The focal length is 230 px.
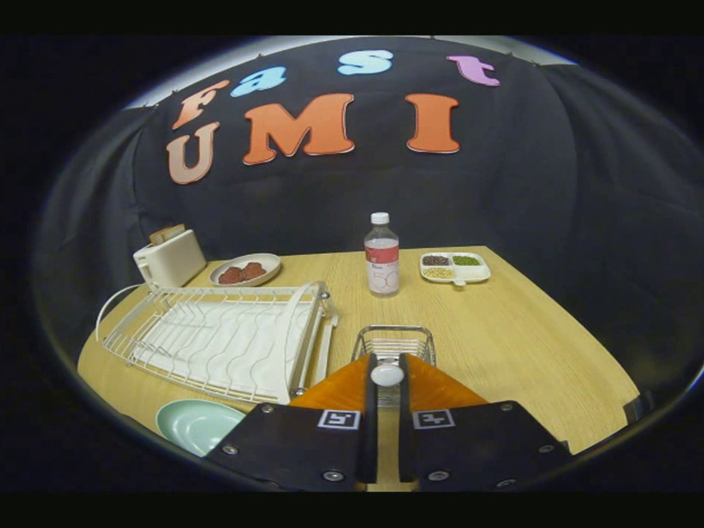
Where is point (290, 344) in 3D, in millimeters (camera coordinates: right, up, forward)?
(-90, -114, 311)

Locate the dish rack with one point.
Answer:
(218, 338)

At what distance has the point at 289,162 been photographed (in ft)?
1.947

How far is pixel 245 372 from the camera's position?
267 mm

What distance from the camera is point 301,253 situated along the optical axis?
0.680 meters

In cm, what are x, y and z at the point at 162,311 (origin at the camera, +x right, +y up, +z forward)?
(-46.1, -8.3, 41.0)

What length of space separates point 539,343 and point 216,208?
880 mm

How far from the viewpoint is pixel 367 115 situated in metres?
0.530

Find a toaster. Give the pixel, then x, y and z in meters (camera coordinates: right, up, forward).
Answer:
(168, 257), at (-0.484, 0.047, 0.473)

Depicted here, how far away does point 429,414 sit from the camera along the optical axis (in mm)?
67

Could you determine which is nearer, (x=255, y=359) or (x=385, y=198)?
(x=255, y=359)

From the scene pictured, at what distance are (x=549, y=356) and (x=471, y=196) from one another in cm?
49.5

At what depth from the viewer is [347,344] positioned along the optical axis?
1.026 ft

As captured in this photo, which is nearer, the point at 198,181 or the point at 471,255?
the point at 471,255

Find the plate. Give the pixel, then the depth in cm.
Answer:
[197, 423], 17.3 cm

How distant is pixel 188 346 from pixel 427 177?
2.220ft

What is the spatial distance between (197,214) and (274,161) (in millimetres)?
331

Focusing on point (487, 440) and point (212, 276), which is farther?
point (212, 276)

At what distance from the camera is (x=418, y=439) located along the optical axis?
0.055m

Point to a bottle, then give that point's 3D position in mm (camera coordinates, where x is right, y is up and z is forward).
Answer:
(383,257), at (53, 12, 391)

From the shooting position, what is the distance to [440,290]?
0.414 m

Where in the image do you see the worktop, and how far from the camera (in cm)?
(531, 347), 25.2 cm

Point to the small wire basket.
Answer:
(394, 340)
